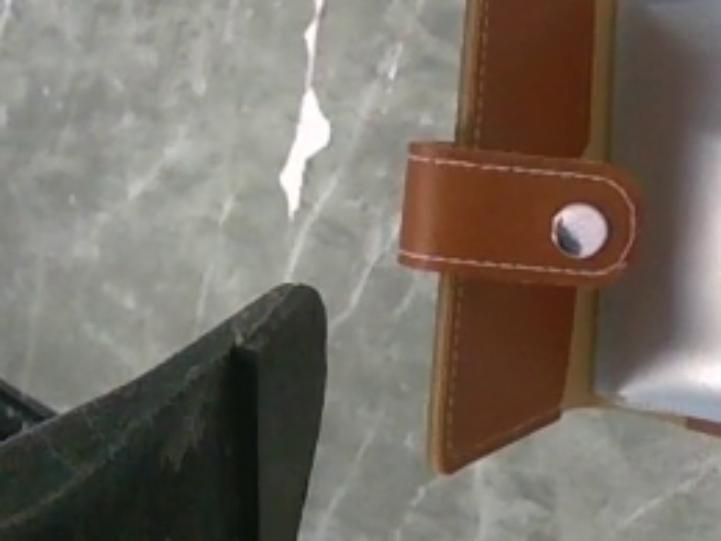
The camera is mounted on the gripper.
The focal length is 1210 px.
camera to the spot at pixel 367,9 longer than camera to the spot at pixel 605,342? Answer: yes
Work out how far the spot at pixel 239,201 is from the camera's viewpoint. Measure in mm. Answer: 395
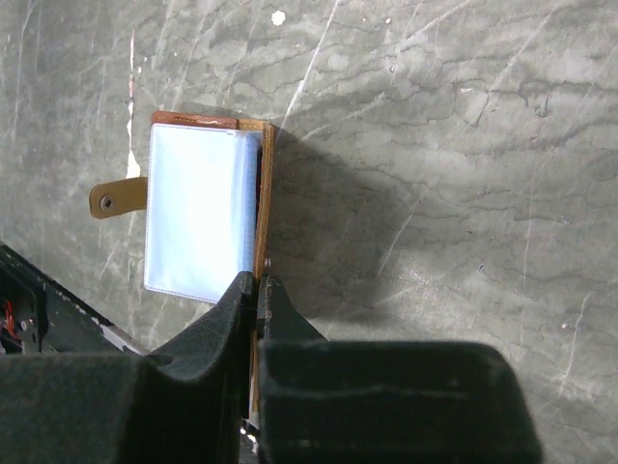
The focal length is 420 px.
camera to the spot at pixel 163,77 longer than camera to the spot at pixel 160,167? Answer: yes
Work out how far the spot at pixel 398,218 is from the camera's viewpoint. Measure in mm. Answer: 178
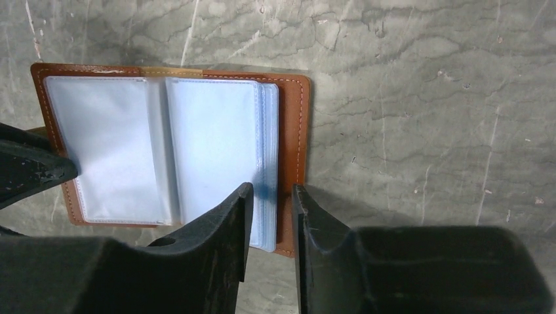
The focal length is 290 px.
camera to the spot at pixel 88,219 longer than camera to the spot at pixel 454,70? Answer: yes
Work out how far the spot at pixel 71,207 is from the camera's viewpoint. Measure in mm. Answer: 186
